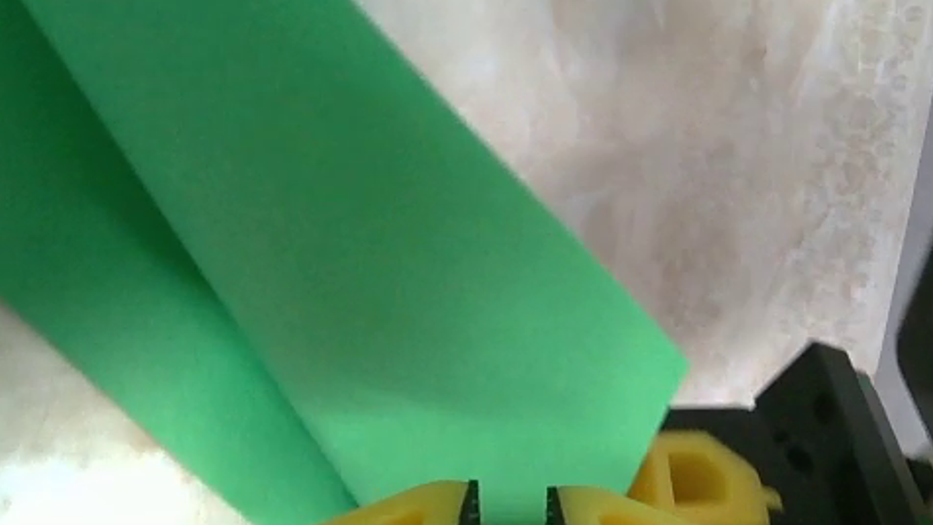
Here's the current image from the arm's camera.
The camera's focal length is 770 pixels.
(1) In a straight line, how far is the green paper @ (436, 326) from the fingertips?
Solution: 27 mm
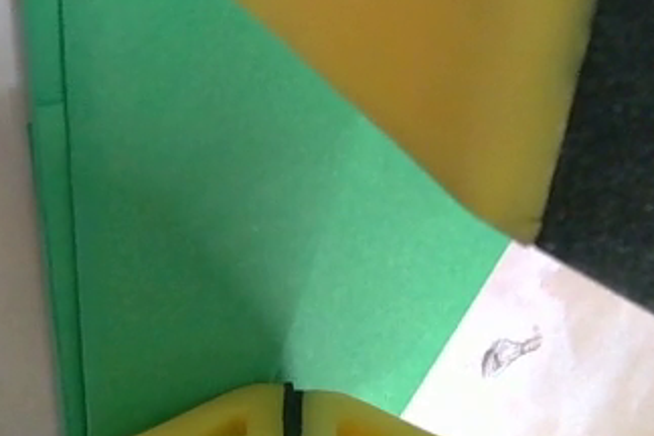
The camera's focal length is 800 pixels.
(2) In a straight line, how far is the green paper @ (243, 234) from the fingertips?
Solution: 26 mm
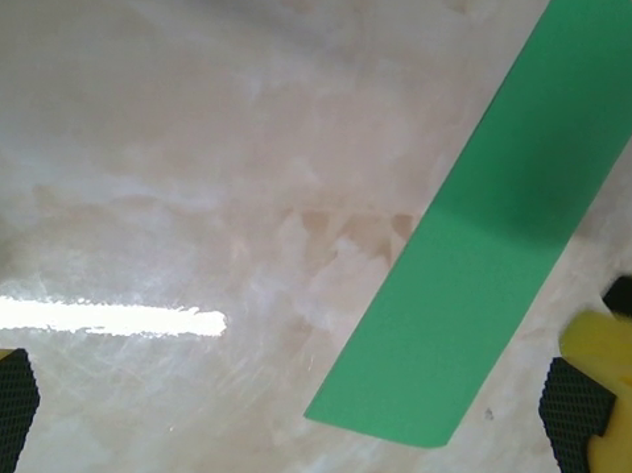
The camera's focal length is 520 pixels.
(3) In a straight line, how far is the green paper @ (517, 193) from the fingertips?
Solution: 145 mm
